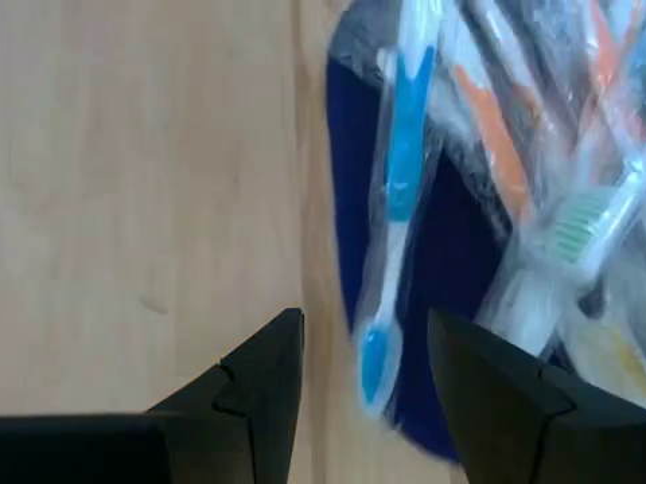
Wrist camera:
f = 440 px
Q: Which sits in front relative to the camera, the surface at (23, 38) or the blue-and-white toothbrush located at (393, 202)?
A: the blue-and-white toothbrush located at (393, 202)
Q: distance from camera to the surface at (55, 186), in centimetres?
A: ~16.4 centimetres
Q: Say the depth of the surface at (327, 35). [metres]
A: ~0.171 metres
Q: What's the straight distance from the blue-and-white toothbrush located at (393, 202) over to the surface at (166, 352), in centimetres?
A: ~9.6 centimetres
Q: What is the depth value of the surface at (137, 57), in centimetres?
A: ~17.1 centimetres
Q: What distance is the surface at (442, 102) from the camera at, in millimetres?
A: ~154 millimetres
